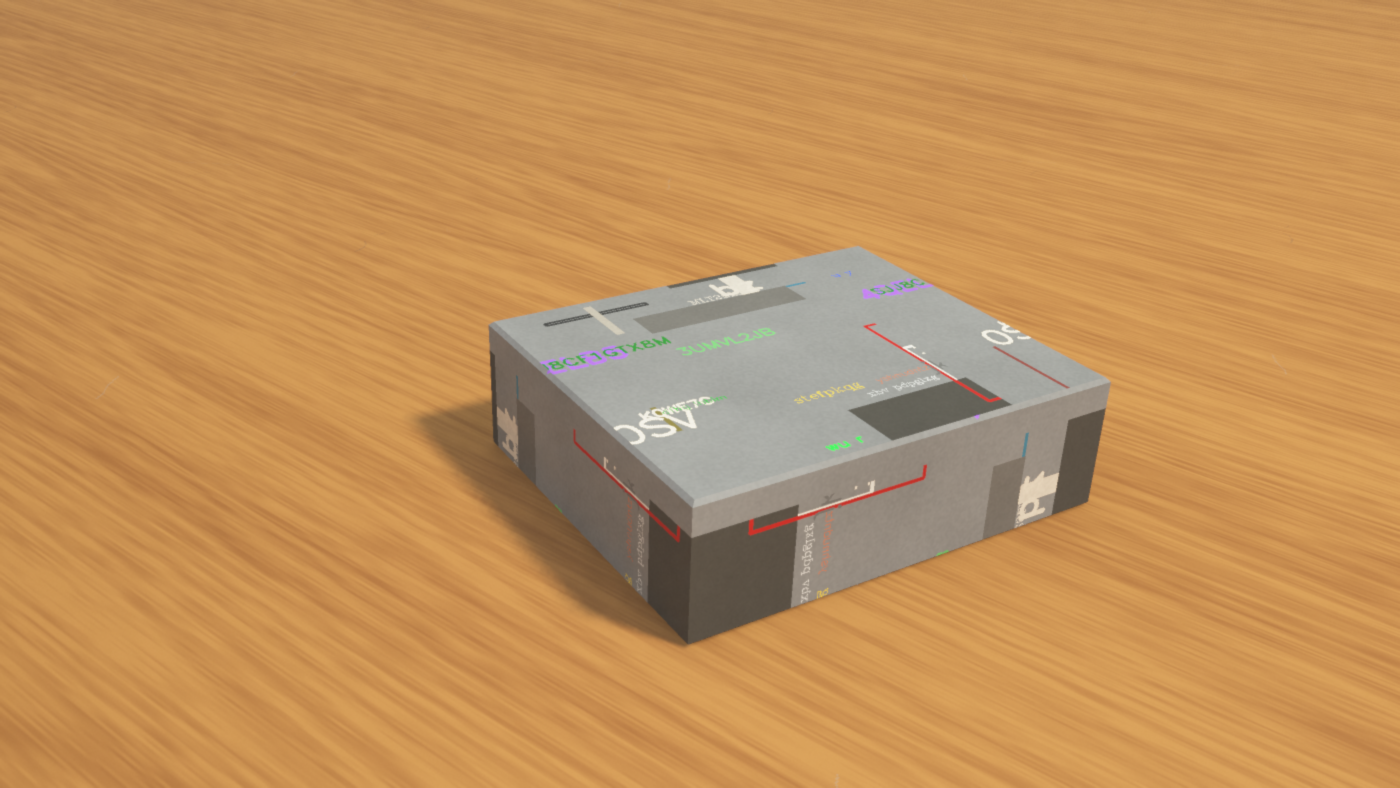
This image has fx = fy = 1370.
What's the z-distance of pixel <1066, 493> from the camera in inches? Answer: around 10.0 in
What's the z-distance of the box at <788, 430> from the camera in inches? Answer: around 8.9 in
What's the z-distance of pixel <881, 506> from the camera in inches? Answer: around 8.9 in
